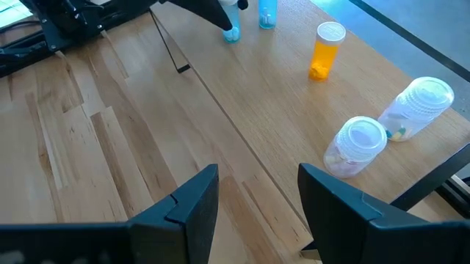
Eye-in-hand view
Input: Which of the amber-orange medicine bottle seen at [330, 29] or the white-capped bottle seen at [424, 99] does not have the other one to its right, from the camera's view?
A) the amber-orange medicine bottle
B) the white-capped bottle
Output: B
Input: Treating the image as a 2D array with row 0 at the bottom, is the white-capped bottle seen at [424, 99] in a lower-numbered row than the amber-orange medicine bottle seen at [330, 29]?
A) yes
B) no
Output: A
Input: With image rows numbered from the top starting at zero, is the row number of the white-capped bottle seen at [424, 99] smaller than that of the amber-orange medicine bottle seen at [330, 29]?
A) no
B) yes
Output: A
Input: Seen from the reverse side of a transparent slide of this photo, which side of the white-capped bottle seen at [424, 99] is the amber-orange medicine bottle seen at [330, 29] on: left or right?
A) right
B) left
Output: A
